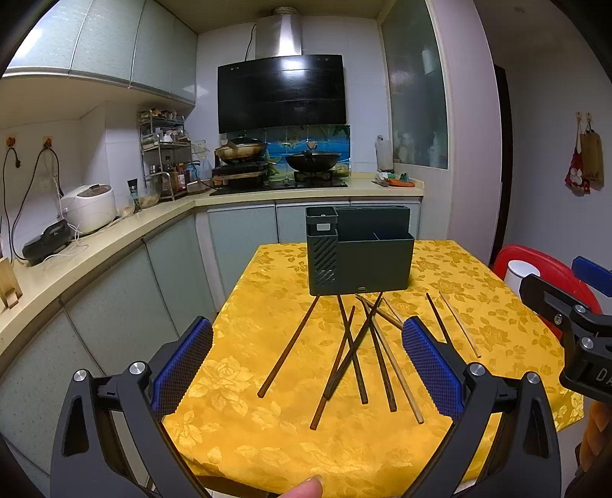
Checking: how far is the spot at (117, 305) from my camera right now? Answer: 22.0 inches
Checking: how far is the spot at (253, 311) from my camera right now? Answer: 17.0 inches
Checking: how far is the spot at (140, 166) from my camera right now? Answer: 43.2 inches
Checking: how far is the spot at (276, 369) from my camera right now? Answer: 11.8 inches
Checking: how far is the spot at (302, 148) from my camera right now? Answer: 60.2 inches
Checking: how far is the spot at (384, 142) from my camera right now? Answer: 54.8 inches
